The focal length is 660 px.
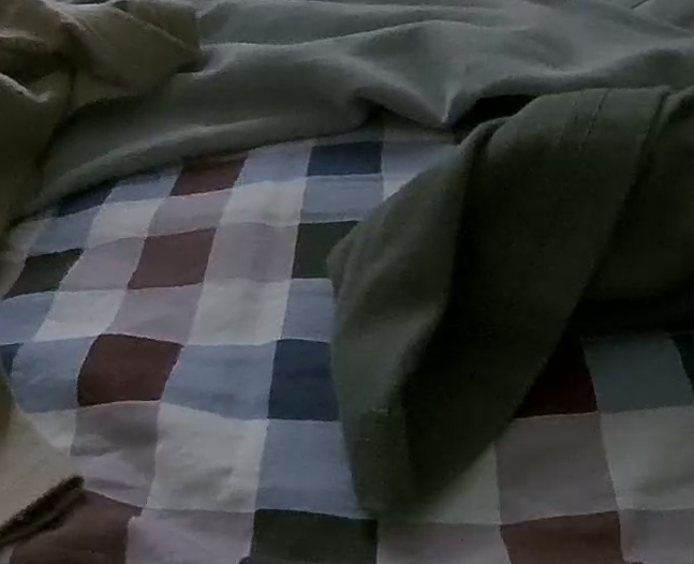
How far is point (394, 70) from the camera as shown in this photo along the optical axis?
0.24m

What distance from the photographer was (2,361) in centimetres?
16.3

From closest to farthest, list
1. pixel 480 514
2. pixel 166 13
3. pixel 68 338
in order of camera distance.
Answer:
1. pixel 480 514
2. pixel 68 338
3. pixel 166 13

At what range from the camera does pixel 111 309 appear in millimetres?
179

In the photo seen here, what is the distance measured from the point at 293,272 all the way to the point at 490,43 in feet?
0.38

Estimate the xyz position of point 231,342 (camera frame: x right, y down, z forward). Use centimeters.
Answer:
(-2.9, 1.5, 16.3)

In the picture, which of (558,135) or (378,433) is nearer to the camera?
(378,433)

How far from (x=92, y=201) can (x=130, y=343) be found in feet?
0.29

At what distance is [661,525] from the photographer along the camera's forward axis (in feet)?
0.38

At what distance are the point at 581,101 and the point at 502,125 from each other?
0.070ft

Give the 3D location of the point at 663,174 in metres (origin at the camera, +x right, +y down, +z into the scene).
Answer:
(0.075, -0.029, 0.146)

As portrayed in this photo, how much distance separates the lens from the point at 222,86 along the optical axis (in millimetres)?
252

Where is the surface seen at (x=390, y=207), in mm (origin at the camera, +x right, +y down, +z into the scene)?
(10, -17, 151)

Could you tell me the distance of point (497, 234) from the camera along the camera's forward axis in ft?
0.47

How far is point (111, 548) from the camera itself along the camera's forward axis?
0.373ft

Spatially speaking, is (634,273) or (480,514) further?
(634,273)

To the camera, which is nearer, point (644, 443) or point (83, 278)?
point (644, 443)

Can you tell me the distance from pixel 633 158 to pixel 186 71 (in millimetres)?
192

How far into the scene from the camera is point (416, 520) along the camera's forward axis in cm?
12.3

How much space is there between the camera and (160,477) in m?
0.13

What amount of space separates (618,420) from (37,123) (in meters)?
0.23

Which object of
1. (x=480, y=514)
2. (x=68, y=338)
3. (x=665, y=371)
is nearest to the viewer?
(x=480, y=514)

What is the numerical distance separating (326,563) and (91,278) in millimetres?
122
